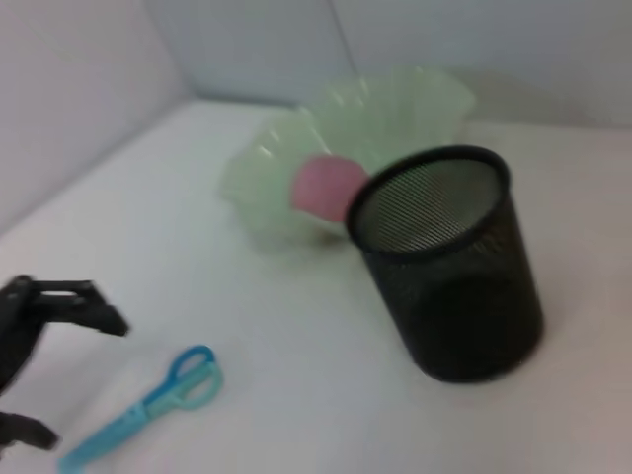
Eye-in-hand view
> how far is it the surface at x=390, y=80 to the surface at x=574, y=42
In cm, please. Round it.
16 cm
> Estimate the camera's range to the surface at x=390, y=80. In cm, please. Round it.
53 cm
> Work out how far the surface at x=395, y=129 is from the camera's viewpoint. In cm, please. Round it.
54 cm
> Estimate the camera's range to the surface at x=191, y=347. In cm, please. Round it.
44 cm
